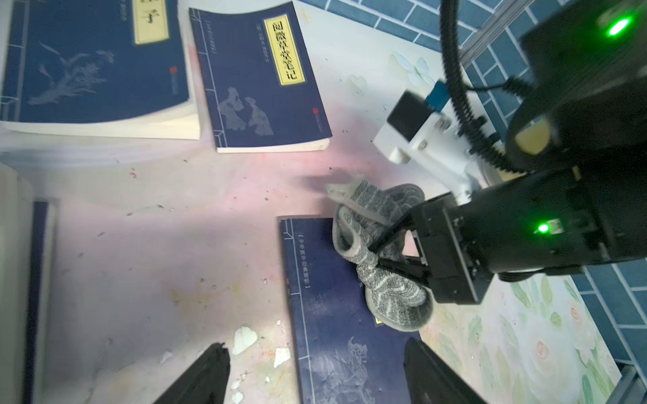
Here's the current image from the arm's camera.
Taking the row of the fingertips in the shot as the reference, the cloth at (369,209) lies above it.
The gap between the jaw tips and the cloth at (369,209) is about 0.138 meters.
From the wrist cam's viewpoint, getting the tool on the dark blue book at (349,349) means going down.
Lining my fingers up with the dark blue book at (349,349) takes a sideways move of 0.030 meters right.
